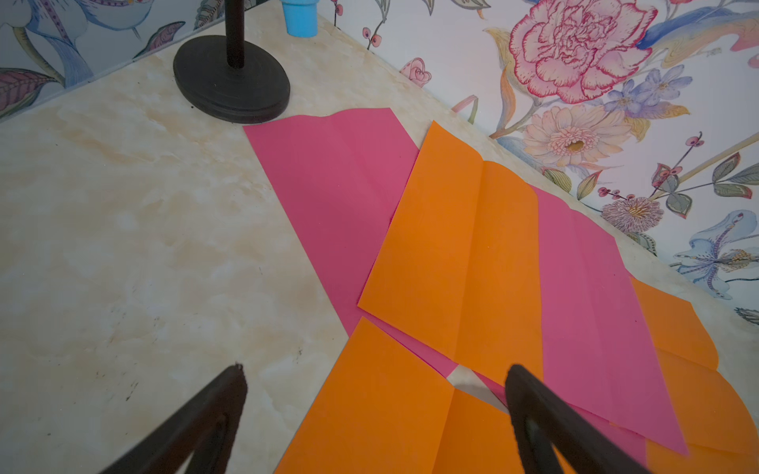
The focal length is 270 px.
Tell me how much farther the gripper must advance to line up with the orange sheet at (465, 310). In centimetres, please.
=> 15.0 centimetres along the approach axis.
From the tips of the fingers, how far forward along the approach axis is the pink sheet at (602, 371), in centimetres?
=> 14.6 centimetres ahead.
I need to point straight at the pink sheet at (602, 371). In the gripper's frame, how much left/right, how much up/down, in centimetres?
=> The gripper should go 26.6 centimetres right and 19.0 centimetres down.
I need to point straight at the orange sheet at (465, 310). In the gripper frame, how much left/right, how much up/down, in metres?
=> Go 0.093 metres right and 0.106 metres down.
